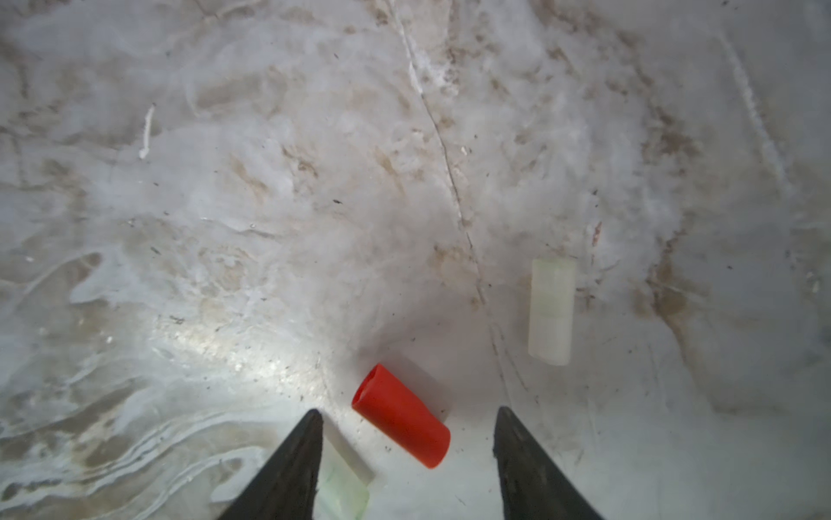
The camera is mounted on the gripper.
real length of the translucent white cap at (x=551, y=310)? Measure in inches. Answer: roughly 1.6 in
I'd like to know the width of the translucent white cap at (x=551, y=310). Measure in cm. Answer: roughly 1.8 cm
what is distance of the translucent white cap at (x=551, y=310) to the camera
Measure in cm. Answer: roughly 11.7 cm
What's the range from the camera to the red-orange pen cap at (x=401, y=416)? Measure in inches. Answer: roughly 4.3 in
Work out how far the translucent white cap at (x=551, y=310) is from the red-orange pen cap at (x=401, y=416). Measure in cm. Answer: roughly 7.1 cm
